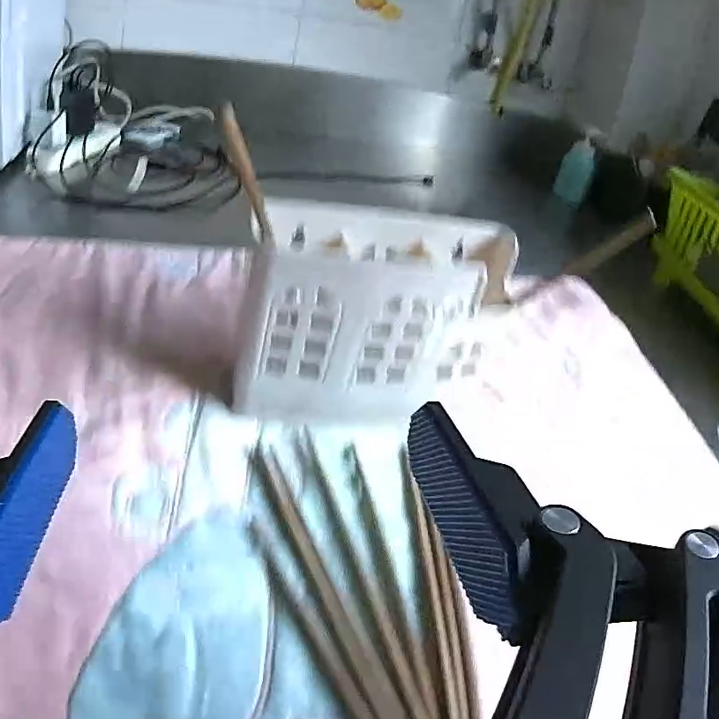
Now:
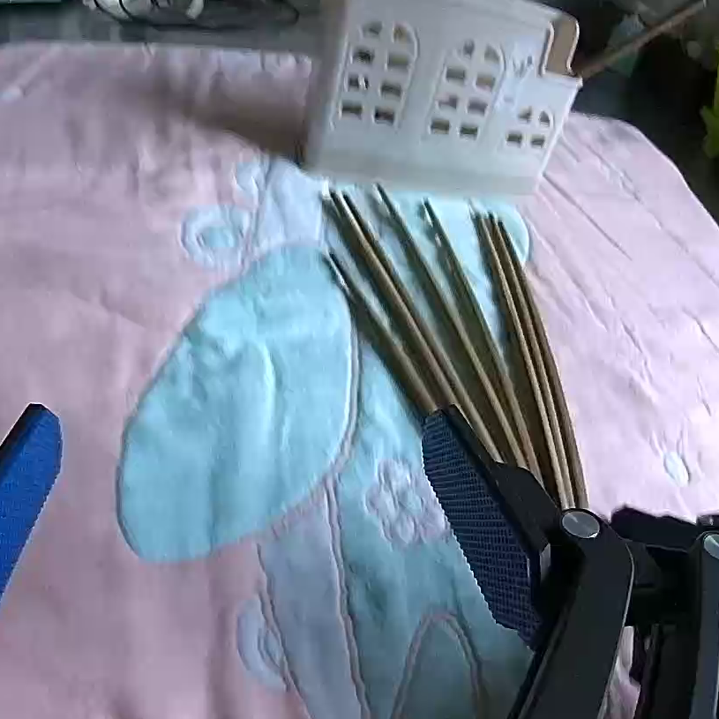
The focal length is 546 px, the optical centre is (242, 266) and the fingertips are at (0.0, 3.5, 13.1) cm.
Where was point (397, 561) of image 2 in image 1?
out of view
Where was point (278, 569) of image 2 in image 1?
out of view
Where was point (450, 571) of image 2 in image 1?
out of view
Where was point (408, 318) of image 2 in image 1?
[323, 585]
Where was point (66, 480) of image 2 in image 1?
out of view
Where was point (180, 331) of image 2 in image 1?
[112, 608]
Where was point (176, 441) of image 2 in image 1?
[112, 708]
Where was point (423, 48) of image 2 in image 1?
[348, 311]
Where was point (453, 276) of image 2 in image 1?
[371, 531]
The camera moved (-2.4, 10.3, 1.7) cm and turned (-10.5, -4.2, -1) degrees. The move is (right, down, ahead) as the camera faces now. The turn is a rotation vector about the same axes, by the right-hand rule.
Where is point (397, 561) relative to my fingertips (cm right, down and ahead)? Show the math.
In image 1: out of view, so can't triangulate
Depth by eye ≈ 18.6 cm
Right of the camera ≈ 6.1 cm
Down from the camera ≈ 11.6 cm
Offset = (right, down, depth) − fingertips = (6.1, 11.6, 18.6) − (0.0, 3.5, 13.1) = (6.1, 8.1, 5.5) cm
Would closing now pinch that exact spot? no
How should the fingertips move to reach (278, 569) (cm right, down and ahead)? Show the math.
In image 1: out of view, so can't triangulate
Depth by eye ≈ 18.1 cm
Right of the camera ≈ 1.4 cm
Down from the camera ≈ 11.3 cm
Offset = (right, down, depth) − fingertips = (1.4, 11.3, 18.1) − (0.0, 3.5, 13.1) = (1.4, 7.8, 5.0) cm
Would closing now pinch that exact spot? no
